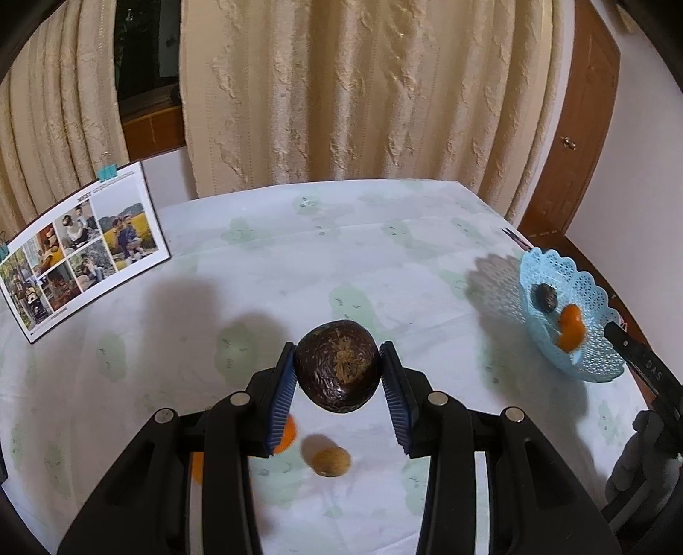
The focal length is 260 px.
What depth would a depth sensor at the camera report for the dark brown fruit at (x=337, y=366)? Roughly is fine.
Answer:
Estimated at 4 inches.
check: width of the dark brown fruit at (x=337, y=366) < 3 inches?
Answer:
yes
